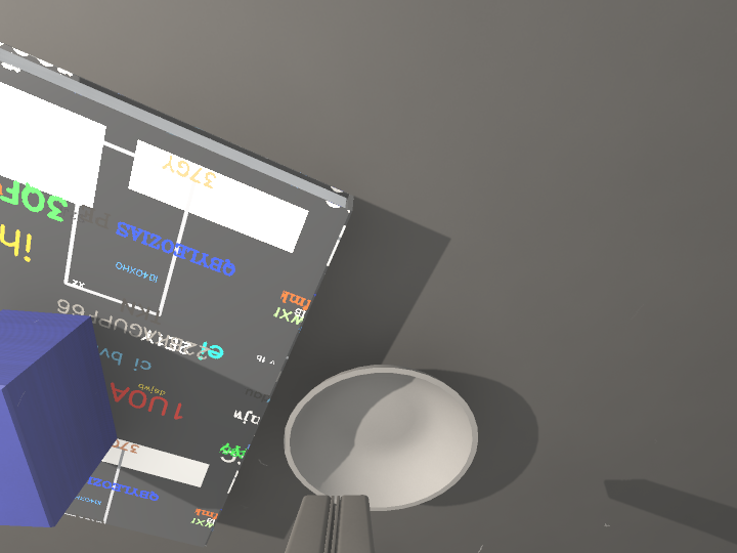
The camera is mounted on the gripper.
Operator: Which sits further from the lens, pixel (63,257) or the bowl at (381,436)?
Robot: The bowl at (381,436) is the more distant one.
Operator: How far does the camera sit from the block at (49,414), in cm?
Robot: 14.6 centimetres or so.
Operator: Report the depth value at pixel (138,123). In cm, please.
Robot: The depth is 13.6 centimetres.
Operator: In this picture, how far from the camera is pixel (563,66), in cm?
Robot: Roughly 15.5 centimetres.
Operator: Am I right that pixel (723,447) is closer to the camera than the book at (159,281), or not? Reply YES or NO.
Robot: NO
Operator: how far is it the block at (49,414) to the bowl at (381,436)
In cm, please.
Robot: About 15.5 centimetres, straight-line.
